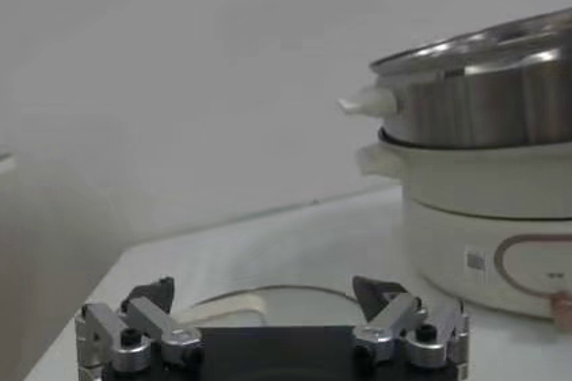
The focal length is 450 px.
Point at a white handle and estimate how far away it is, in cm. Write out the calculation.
Position in the image: (370, 102)
Edges: (338, 101), (396, 101)
Span in the image = 396 - 338 = 58 px
Physical span ≈ 5.5 cm
Depth = focal length * physical span / span in the image = 450 * 5.5 / 58 = 42.7 cm
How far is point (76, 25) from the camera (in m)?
0.722
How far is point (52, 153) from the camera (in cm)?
78.2
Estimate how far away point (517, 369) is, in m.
0.314
